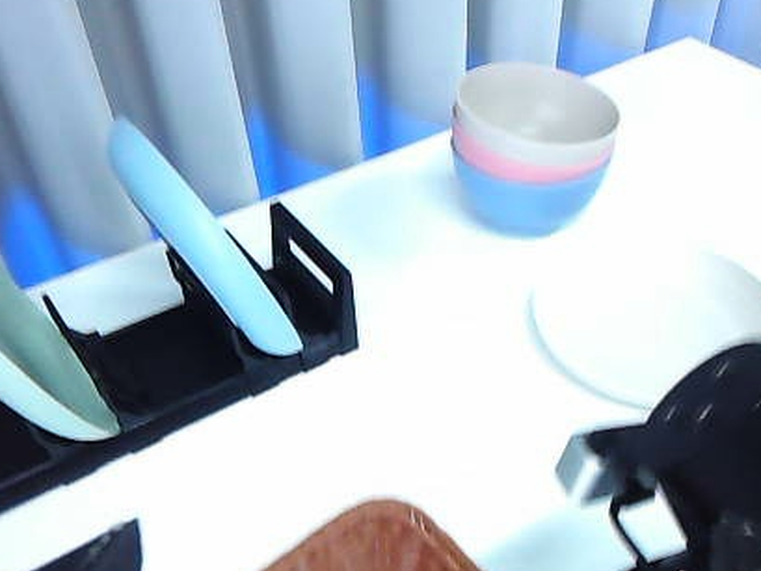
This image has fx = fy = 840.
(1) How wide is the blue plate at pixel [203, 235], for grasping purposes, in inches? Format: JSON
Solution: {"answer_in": 1.3}
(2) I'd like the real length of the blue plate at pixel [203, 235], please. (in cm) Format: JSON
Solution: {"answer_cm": 19.4}
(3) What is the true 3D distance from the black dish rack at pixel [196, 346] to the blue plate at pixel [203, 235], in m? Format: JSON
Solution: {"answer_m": 0.160}
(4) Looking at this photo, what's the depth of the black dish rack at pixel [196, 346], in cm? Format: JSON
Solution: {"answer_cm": 66.2}
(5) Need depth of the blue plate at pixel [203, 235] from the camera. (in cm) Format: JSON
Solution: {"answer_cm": 52.2}
